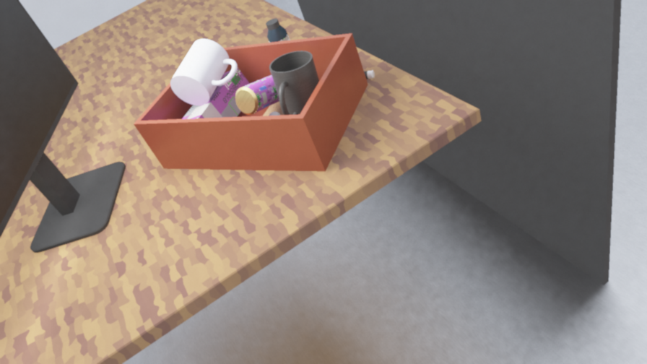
The can at pixel (257, 96) lies at roughly 98.5 cm from the camera.
By my estimate, the monitor at pixel (29, 131) is 102.3 cm from the camera.
The spot at pixel (618, 134) and the spot at pixel (111, 214) sit about 171.9 cm from each other.
